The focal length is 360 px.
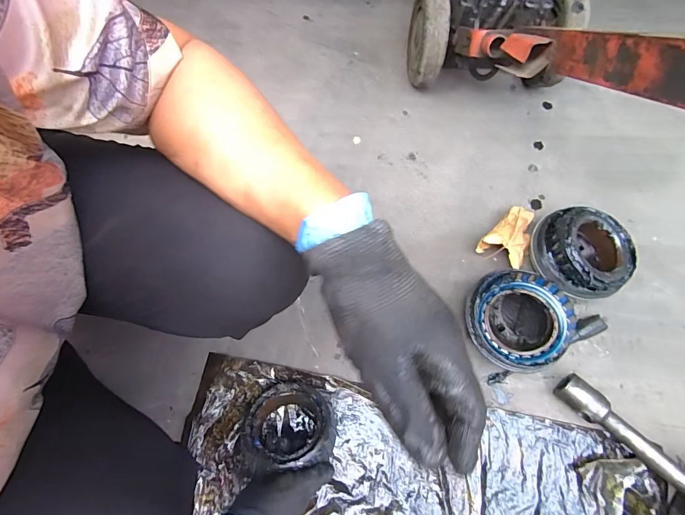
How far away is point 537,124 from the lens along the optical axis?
0.76m

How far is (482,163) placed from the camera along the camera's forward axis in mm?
737

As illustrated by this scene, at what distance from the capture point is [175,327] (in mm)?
318

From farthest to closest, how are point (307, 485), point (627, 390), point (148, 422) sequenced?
1. point (627, 390)
2. point (307, 485)
3. point (148, 422)

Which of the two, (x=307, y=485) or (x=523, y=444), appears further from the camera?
(x=523, y=444)

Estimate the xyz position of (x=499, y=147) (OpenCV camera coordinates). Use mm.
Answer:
(331, -230, 749)

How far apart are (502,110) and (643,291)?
17.73 inches

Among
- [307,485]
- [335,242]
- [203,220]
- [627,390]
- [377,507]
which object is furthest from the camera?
[627,390]

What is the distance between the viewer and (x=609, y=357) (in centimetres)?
61.3

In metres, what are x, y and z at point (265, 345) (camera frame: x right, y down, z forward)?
(-0.135, 0.153, 0.622)

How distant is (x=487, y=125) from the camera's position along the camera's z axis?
76.8 cm

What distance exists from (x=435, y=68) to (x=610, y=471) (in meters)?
0.74

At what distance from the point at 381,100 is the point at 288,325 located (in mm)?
524

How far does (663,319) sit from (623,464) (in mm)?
264

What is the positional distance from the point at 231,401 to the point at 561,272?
58.1 cm

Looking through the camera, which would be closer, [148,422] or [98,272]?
[98,272]

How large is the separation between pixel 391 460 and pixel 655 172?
77.2 centimetres

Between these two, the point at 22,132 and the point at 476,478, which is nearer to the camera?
the point at 22,132

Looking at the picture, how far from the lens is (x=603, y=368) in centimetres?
60.6

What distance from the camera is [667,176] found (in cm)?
73.3

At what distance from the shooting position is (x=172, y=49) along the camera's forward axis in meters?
0.26

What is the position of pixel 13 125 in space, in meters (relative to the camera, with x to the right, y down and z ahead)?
(-0.182, -0.073, 0.197)

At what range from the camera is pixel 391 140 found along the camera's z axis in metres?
0.75
